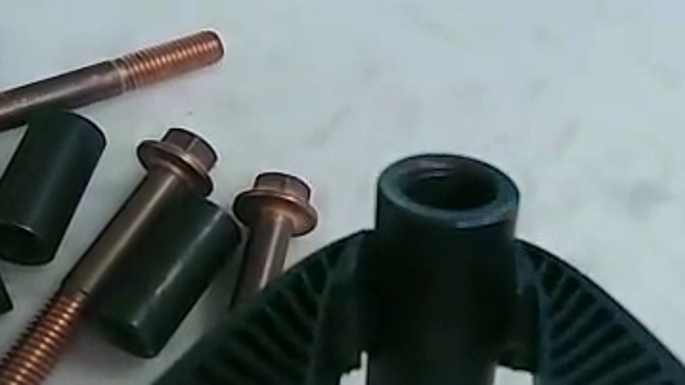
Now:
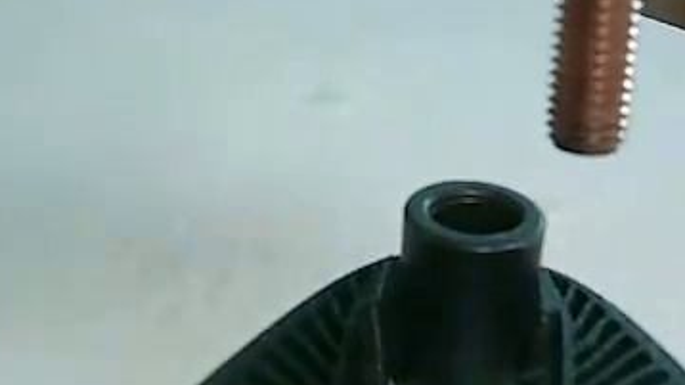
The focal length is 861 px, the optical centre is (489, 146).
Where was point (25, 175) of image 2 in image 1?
out of view
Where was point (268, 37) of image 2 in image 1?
out of view
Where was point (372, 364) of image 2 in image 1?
on the gripper
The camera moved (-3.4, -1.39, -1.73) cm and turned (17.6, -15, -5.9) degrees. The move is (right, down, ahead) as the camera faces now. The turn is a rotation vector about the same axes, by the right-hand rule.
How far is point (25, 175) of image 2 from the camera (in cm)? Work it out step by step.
Same point in image 1: out of view, so can't triangulate
Estimated depth ≈ 37.5 cm
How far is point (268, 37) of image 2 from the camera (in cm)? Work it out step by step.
Same point in image 1: out of view, so can't triangulate
Estimated depth ≈ 49.7 cm
